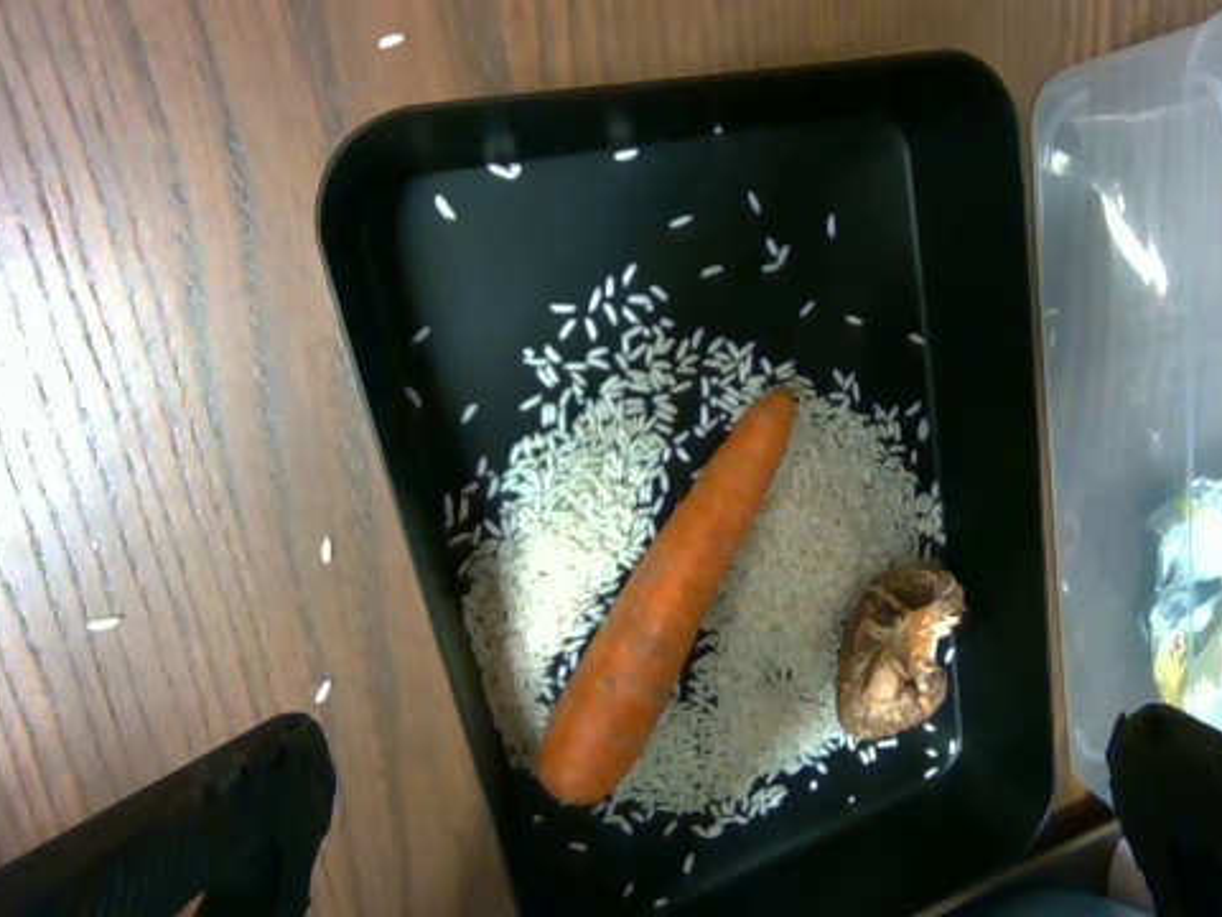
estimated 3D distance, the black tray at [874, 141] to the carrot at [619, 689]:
0.183 m
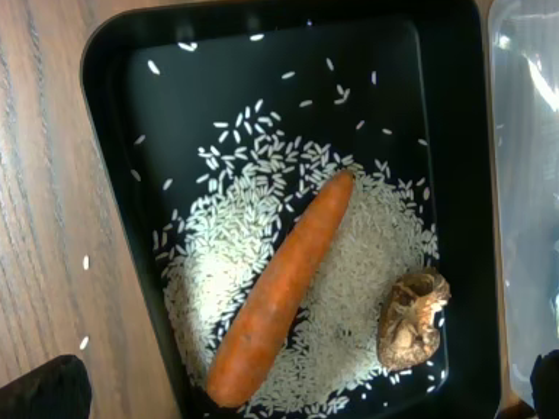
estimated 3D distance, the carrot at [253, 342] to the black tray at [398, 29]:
0.183 m
